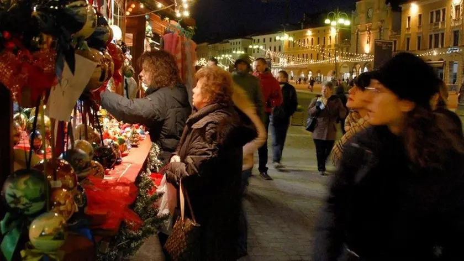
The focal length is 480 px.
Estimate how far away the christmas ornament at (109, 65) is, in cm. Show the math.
Edges: (106, 50), (109, 79)
True span ≈ 13.4 cm
Apparent span = √((109 - 106)² + (79 - 50)²) = 29 px
Distance from the camera = focal length · true span / apparent span = 480 · 13.4 / 29 = 221.8 cm
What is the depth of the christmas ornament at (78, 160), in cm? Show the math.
Edges: (66, 150), (87, 173)
True span ≈ 13.7 cm
Apparent span = √((87 - 66)² + (173 - 150)²) = 31 px
Distance from the camera = focal length · true span / apparent span = 480 · 13.7 / 31 = 212.1 cm
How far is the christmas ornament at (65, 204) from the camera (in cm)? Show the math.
Edges: (65, 189), (66, 220)
True span ≈ 11.4 cm
Apparent span = √((66 - 65)² + (220 - 189)²) = 31 px
Distance from the camera = focal length · true span / apparent span = 480 · 11.4 / 31 = 176.5 cm
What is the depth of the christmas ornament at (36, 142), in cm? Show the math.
Edges: (31, 131), (39, 152)
True span ≈ 12.5 cm
Apparent span = √((39 - 31)² + (152 - 131)²) = 22 px
Distance from the camera = focal length · true span / apparent span = 480 · 12.5 / 22 = 272.7 cm
